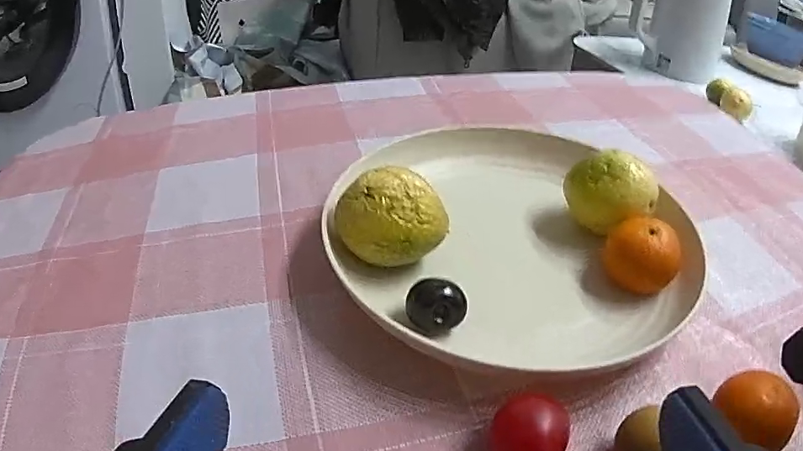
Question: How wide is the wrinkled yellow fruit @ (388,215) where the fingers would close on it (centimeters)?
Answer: 5.7 centimeters or so.

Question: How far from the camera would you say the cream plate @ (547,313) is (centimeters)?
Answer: Roughly 28.2 centimeters from the viewpoint.

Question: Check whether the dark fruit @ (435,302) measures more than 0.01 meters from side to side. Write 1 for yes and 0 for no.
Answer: 1

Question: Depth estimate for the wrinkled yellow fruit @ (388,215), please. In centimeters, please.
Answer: Its depth is about 27.3 centimeters.

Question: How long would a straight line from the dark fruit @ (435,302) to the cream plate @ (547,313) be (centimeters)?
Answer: Around 6.9 centimeters.

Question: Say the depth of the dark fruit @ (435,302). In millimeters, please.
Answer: Looks like 254 millimeters.

